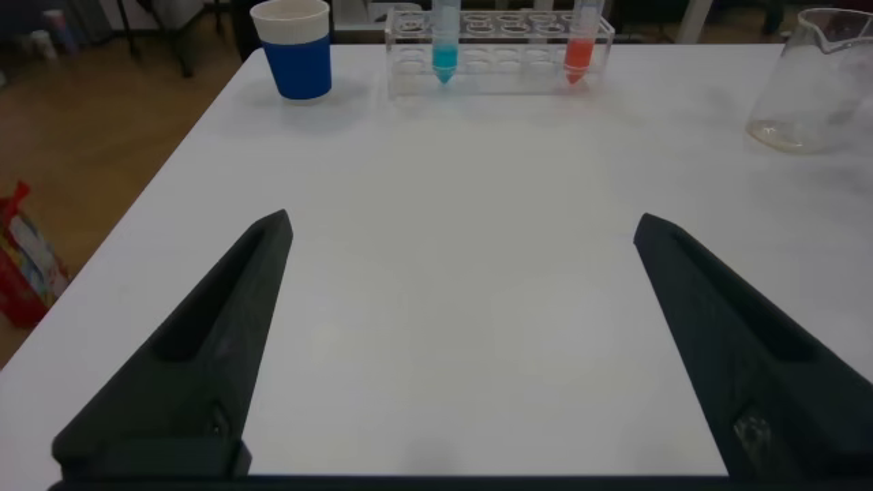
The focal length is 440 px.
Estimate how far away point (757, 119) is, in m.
0.426
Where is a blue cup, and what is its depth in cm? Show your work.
Pixel: (292, 25)
Opposite edges: (264, 52), (328, 50)
Size in pixels = √((328 - 264)² + (52 - 50)²) = 64 px
Actual size ≈ 6.4 cm
Depth = focal length · actual size / size in pixels = 440 · 6.4 / 64 = 44.0 cm
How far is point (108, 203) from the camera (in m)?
1.513
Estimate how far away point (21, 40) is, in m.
2.430
